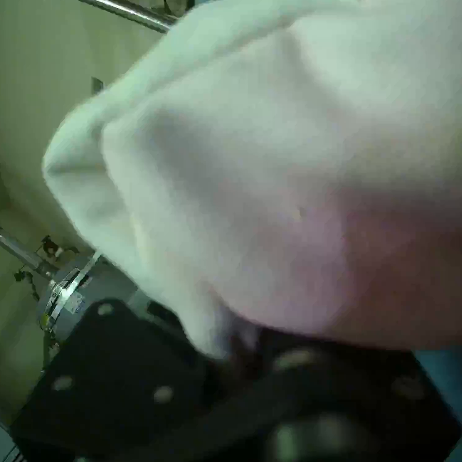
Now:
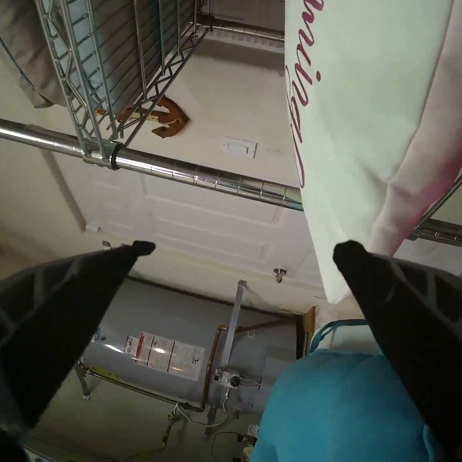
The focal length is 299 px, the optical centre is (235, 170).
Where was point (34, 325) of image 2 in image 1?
on the gripper
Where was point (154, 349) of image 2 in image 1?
hidden
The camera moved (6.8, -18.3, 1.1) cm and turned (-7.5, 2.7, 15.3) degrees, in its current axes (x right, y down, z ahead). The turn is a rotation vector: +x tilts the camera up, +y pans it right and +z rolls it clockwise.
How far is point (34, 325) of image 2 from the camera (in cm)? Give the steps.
In image 1: it moves with the camera, so can't triangulate
Estimated depth ~ 6.4 cm
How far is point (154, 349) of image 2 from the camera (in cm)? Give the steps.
In image 1: hidden, so can't triangulate
Estimated depth ~ 164.7 cm
